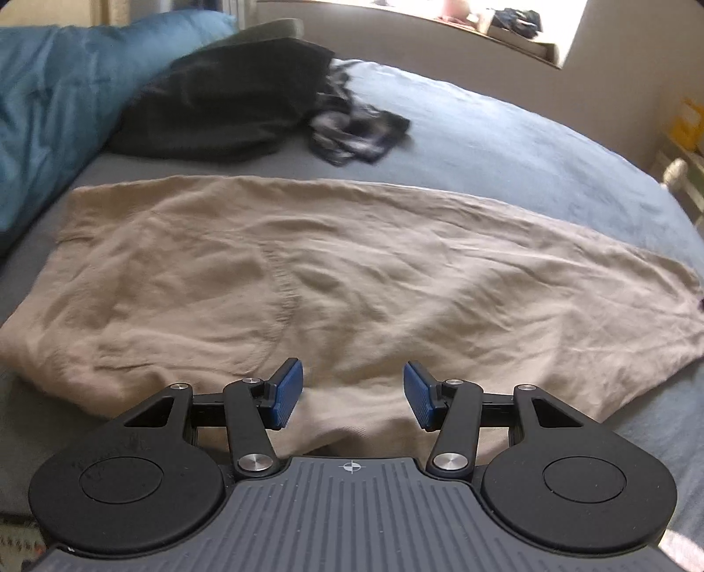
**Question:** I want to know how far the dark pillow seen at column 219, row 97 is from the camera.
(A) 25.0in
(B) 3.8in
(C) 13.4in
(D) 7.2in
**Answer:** C

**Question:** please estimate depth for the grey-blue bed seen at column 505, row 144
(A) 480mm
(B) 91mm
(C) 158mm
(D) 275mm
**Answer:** A

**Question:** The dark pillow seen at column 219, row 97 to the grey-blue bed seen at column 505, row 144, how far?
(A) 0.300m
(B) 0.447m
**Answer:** B

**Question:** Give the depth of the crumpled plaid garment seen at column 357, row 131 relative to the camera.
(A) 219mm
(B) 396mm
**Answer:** B

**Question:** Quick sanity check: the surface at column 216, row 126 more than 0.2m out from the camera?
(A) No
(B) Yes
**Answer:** B

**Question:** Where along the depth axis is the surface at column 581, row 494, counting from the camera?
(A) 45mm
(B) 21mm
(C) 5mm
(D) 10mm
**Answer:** A

